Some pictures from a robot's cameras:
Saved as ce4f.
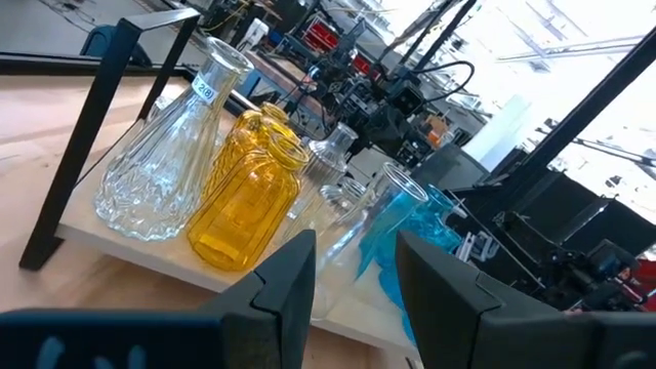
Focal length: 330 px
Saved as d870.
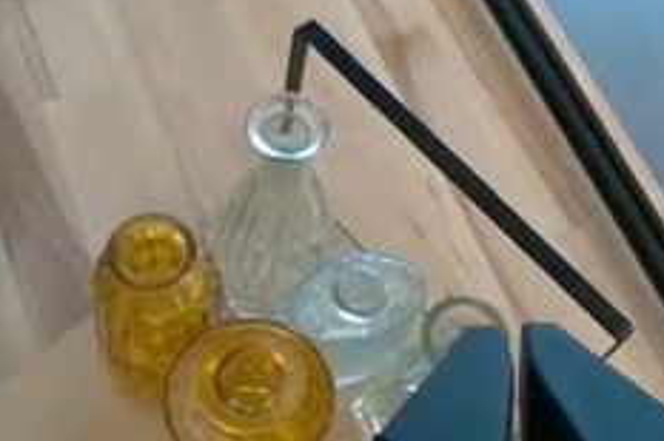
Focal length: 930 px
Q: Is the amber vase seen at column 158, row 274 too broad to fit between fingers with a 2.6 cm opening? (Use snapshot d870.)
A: yes
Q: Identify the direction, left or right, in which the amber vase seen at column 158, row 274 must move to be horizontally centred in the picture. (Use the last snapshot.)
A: right
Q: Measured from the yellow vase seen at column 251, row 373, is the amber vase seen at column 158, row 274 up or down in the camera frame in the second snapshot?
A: up
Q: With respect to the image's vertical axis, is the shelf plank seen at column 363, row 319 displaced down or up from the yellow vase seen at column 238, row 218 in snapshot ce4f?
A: down
